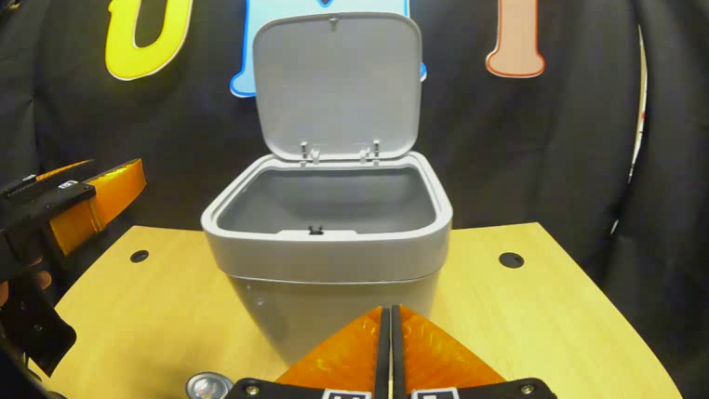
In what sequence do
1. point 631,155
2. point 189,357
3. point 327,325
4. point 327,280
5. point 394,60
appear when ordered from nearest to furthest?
point 327,280 < point 327,325 < point 394,60 < point 189,357 < point 631,155

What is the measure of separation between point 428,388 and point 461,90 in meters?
0.54

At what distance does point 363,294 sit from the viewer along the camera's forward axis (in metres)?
0.22

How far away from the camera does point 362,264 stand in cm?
19.8

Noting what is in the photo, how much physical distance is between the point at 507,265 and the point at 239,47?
2.266 feet

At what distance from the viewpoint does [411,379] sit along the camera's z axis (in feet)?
0.26

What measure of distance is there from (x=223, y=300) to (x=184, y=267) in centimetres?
15.4

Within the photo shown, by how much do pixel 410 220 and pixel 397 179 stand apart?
66 mm

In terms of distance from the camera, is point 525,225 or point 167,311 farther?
point 525,225

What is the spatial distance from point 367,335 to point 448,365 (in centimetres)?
3.8

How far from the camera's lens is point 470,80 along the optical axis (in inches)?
18.92

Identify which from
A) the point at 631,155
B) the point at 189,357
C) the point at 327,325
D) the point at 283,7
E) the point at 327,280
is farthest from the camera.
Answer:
the point at 631,155

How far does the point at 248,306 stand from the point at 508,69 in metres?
0.59

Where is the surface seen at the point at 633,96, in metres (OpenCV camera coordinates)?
(0.625, -0.261, 0.408)

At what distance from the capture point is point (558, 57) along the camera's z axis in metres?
0.44

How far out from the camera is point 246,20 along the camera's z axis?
419 mm

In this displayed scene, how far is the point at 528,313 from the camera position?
38.3 centimetres

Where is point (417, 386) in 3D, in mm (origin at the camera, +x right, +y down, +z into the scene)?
(17, 67, 75)

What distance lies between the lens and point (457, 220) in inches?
25.27

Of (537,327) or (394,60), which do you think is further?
(537,327)

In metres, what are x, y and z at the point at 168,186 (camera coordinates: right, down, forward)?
(-0.437, -0.027, 0.598)

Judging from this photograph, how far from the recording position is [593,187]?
0.54 meters

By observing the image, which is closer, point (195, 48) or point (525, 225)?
point (195, 48)
